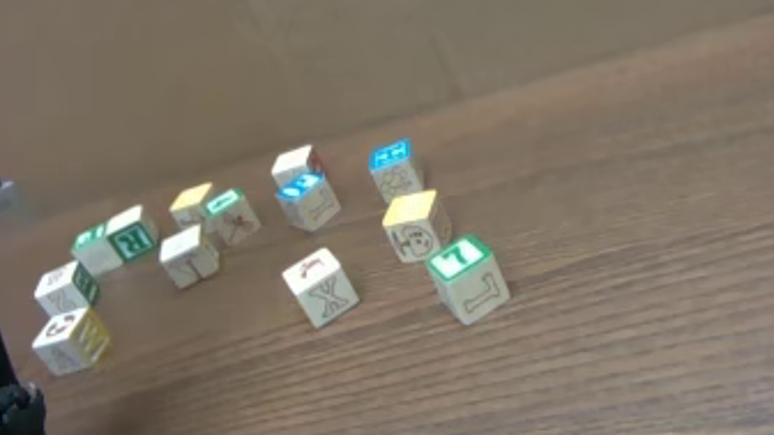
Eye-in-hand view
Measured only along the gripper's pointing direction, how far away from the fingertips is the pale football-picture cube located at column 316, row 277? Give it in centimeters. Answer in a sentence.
The remaining forward travel before the fingers are even with the pale football-picture cube located at column 316, row 277 is 29.3 cm.

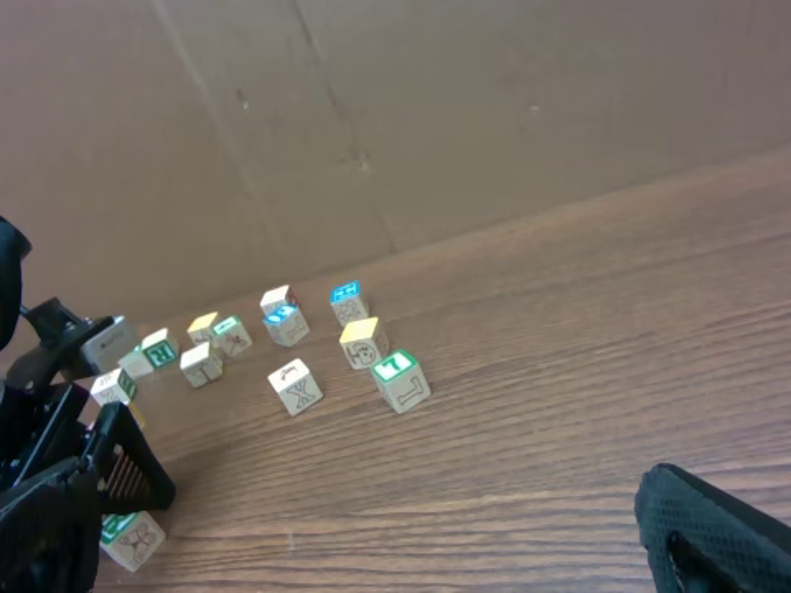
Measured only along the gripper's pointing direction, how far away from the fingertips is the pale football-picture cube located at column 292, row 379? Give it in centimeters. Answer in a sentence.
The remaining forward travel before the fingers are even with the pale football-picture cube located at column 292, row 379 is 29.3 cm.

